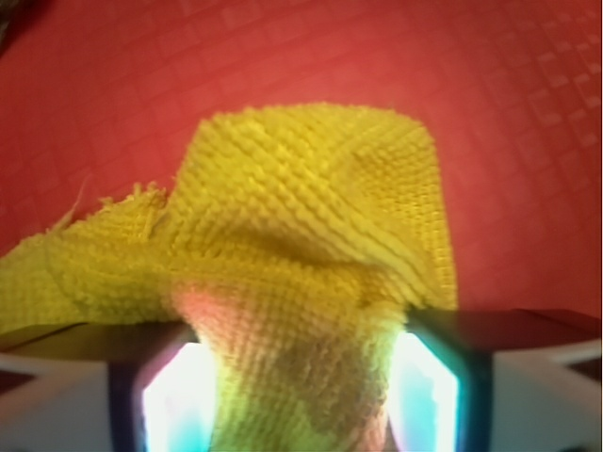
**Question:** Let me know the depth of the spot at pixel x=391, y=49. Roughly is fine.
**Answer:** 7 centimetres or so.

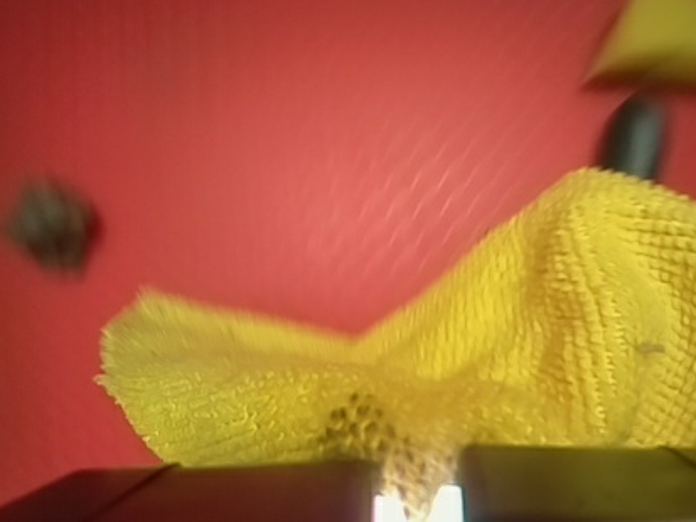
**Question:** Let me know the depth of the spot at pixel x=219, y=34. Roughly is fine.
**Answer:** 24 centimetres or so.

